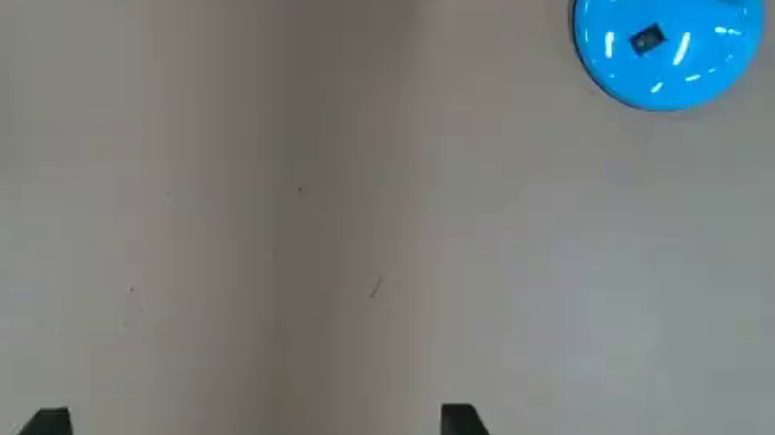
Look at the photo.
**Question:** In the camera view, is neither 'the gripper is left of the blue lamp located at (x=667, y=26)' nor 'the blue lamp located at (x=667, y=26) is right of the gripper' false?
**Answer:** yes

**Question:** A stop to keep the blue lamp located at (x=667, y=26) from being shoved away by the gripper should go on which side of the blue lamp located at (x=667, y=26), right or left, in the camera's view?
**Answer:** right

